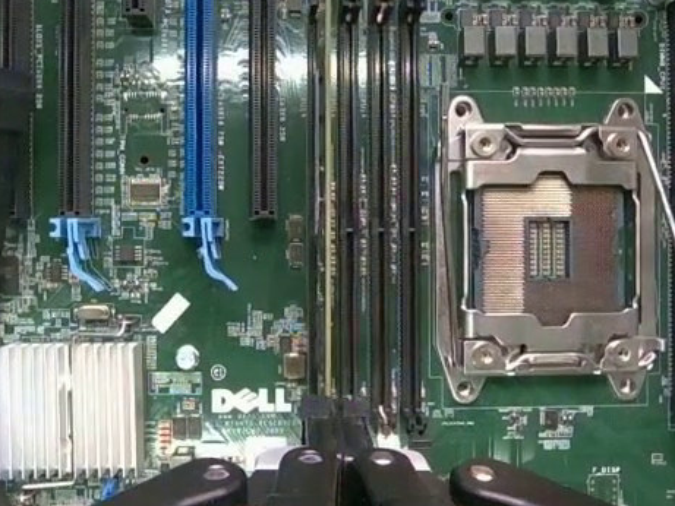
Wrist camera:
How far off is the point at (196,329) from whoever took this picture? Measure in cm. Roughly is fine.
The point at (196,329) sits about 19 cm away.
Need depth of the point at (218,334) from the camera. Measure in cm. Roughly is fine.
Around 19 cm.
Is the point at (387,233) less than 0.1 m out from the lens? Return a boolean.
false
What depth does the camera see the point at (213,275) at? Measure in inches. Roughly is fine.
7 in, roughly.
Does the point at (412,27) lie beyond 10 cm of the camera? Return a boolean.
true
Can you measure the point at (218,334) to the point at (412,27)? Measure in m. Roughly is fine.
approx 0.12 m
